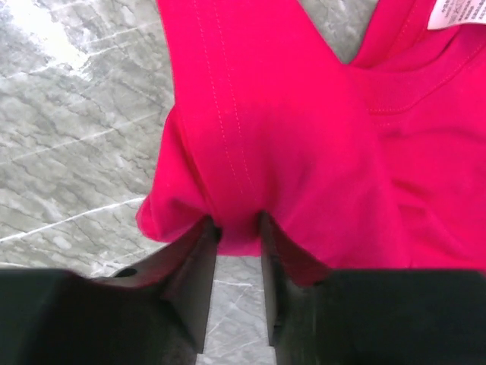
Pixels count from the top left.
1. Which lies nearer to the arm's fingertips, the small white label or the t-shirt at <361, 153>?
closer: the t-shirt
